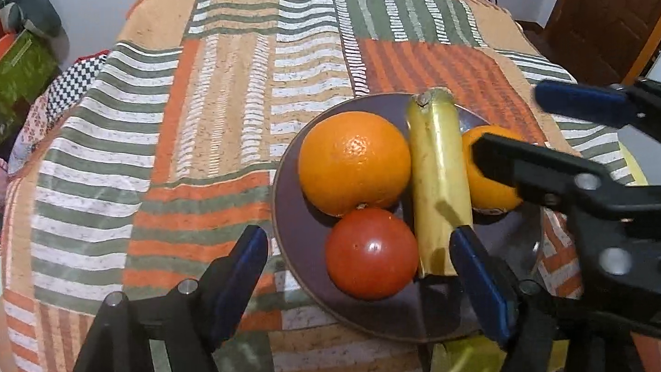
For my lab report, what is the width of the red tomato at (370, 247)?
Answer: about 4.9 cm
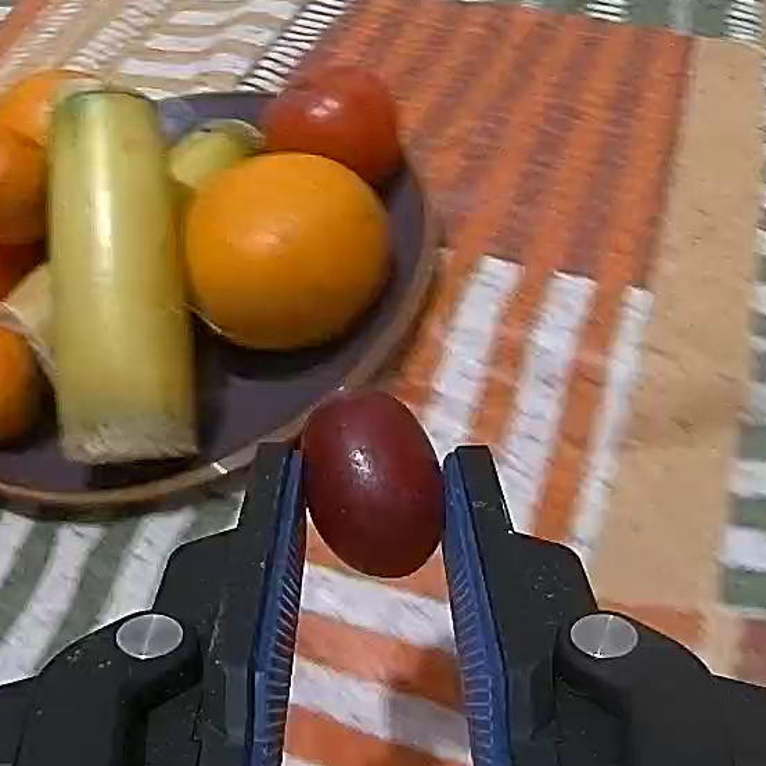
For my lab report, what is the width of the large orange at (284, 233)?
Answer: about 5.9 cm
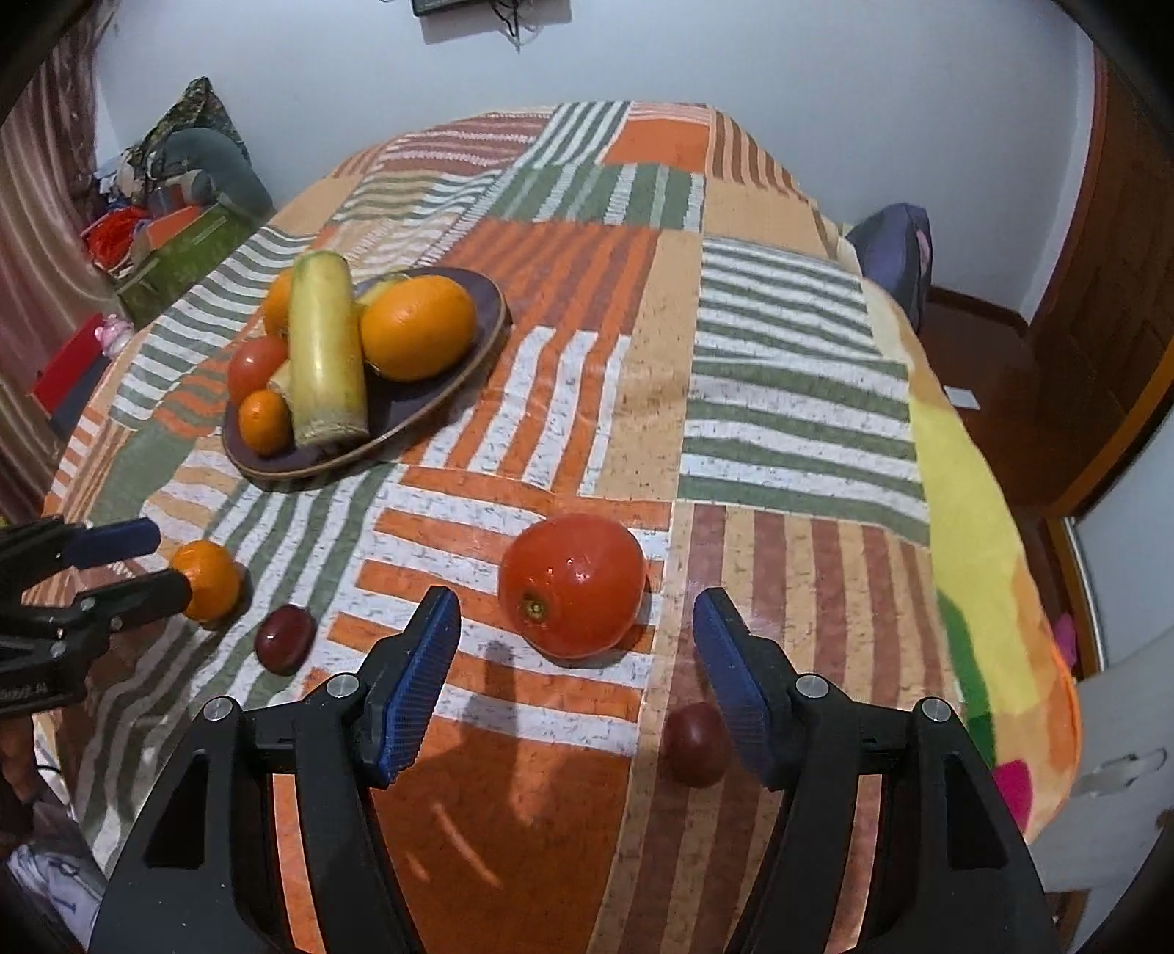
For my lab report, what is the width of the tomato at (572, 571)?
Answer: about 4.5 cm
